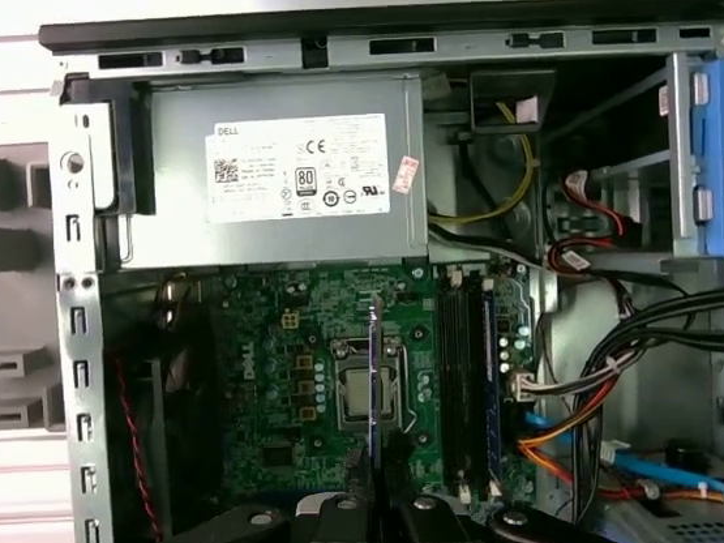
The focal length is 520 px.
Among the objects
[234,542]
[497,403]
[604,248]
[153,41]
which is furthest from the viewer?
[497,403]

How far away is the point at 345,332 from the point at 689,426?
0.272m

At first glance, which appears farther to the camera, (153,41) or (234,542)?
(153,41)

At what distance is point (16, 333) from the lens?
36.8cm

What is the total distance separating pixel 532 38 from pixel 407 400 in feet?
0.801

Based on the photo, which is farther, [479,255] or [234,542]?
[479,255]

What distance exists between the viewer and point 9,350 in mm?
367

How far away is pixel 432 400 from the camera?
37.0cm

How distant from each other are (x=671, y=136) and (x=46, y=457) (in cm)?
44.7

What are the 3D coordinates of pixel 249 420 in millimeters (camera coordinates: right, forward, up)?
(-80, 368, -107)

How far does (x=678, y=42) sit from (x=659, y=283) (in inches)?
5.54

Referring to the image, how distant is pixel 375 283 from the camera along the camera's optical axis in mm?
366

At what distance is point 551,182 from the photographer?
37.0cm

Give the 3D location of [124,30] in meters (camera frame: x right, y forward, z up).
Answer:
(-0.095, 0.201, 0.097)

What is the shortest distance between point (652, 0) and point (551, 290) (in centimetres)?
20.9

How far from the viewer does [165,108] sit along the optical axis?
0.218m

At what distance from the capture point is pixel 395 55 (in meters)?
0.210

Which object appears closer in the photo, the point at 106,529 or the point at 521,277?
the point at 106,529

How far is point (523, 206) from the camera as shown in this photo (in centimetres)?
37.7

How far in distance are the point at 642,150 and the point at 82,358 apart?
0.907 feet

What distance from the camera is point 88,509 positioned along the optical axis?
0.209 m

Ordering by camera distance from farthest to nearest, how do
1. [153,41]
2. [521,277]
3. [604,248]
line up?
[521,277], [604,248], [153,41]

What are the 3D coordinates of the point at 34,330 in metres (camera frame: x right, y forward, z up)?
(-0.240, 0.368, -0.044)
